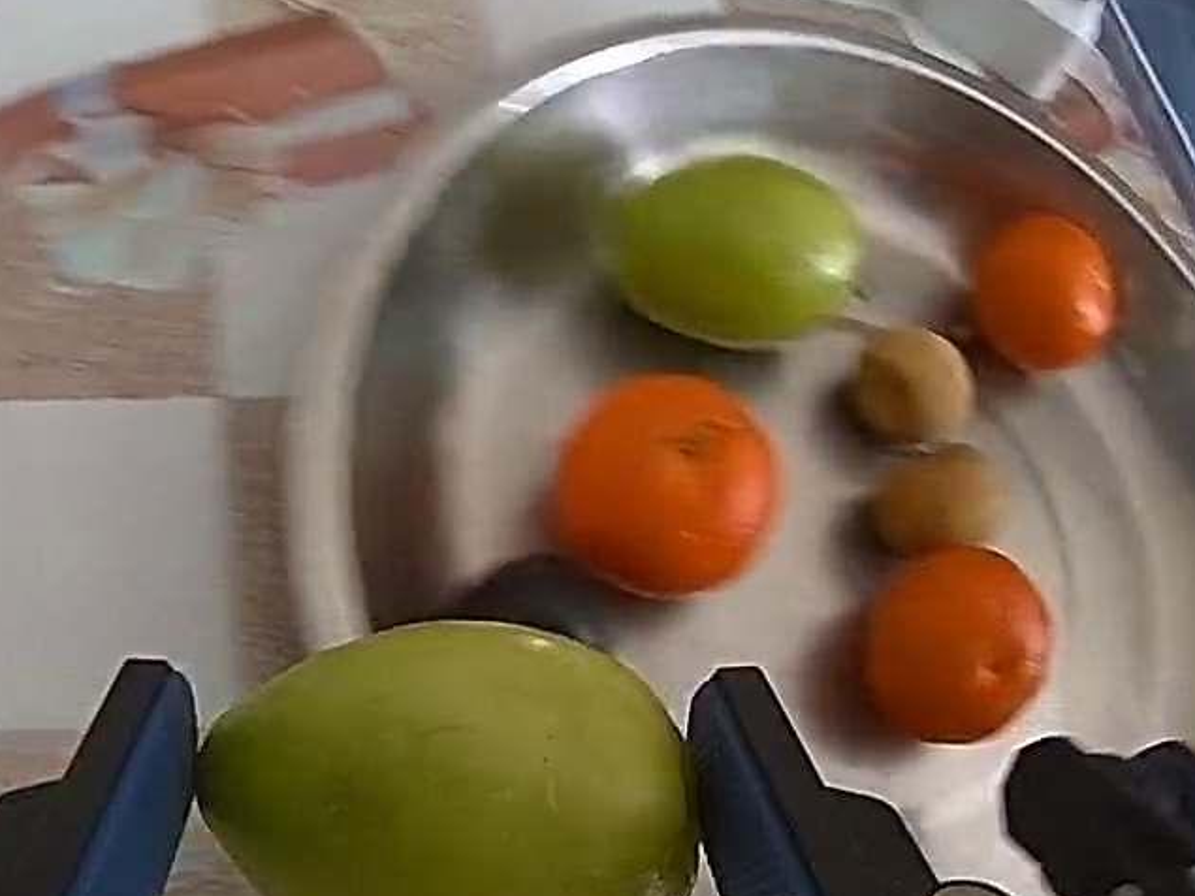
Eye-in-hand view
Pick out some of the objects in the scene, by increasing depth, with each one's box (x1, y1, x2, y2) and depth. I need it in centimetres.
dark purple fruit: [437, 553, 617, 651]; 18.6 cm
brown longan: [869, 442, 1007, 557]; 20.8 cm
brown longan: [847, 328, 975, 446]; 22.3 cm

